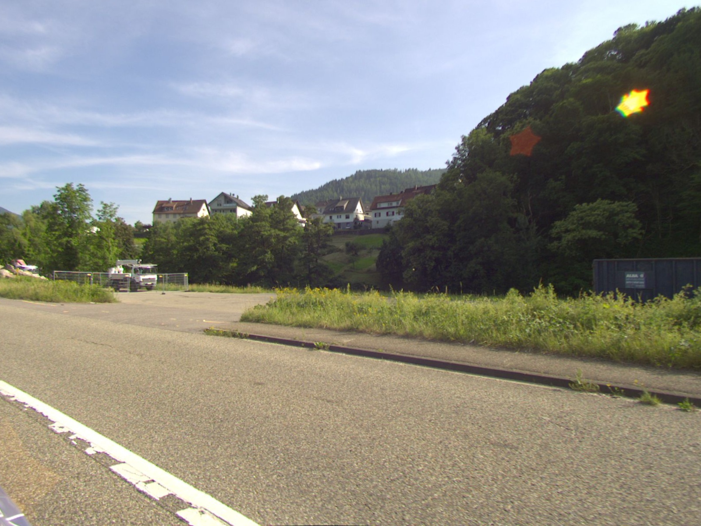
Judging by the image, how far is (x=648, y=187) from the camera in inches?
2763

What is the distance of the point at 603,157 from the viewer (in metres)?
71.1

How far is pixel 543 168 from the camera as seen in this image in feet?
245

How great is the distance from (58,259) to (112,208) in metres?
12.5

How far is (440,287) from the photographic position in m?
76.4

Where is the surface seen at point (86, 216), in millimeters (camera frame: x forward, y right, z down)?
(63853, -39862, -6796)

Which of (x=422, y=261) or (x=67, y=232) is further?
(x=422, y=261)

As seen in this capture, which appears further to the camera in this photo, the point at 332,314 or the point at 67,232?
the point at 67,232

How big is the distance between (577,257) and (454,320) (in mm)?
64676

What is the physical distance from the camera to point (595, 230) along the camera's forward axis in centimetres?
6486

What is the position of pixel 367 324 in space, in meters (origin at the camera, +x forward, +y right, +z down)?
(9.03, 0.34, 1.23)

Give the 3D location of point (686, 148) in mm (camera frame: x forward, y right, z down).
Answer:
(64673, 47452, -15743)

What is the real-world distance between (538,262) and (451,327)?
74.4 meters

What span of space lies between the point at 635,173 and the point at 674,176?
16.1 feet

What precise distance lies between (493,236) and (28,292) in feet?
224

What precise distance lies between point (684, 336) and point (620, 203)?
77.6 metres

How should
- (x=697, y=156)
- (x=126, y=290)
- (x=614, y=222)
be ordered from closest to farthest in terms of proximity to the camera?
(x=126, y=290), (x=614, y=222), (x=697, y=156)

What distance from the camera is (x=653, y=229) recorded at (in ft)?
228

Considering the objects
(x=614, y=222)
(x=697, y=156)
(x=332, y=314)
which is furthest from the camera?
(x=697, y=156)

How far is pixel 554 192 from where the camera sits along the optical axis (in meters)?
72.1

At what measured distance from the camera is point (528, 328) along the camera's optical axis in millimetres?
7654

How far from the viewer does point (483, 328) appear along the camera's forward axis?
7875 mm

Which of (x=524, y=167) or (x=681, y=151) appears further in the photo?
(x=524, y=167)
